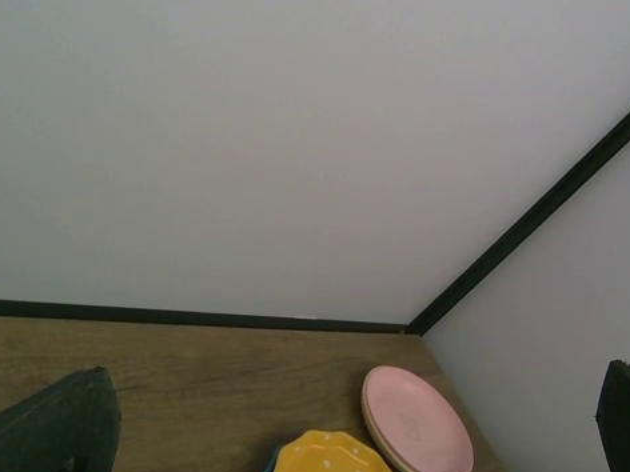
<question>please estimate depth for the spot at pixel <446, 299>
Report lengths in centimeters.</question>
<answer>Roughly 109.3 centimeters from the viewpoint.</answer>
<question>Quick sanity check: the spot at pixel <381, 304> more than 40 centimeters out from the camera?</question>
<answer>yep</answer>
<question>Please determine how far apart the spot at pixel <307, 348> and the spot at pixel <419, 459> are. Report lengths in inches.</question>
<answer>9.0 inches</answer>
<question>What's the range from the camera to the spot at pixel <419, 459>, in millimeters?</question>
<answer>Around 760 millimeters.</answer>
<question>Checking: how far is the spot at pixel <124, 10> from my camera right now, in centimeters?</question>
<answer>The camera is 41.8 centimeters from the spot at pixel <124, 10>.</answer>
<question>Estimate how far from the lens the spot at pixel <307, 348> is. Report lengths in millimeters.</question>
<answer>Close to 820 millimeters.</answer>
